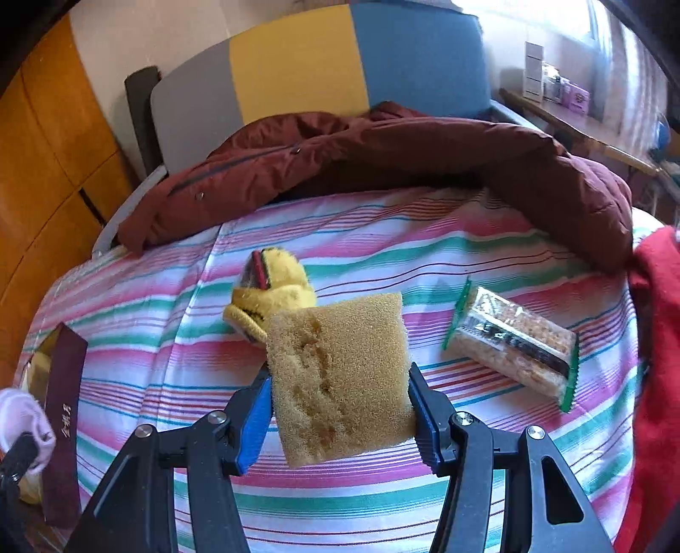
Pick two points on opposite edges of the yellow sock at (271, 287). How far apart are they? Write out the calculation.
Actual span ≈ 6.6 cm
Edges: (226, 321), (302, 265)
Span in the image = sqrt((302 - 226)^2 + (321 - 265)^2) = 94 px
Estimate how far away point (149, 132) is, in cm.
66.8
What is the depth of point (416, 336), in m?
0.17
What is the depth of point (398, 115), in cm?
49.8
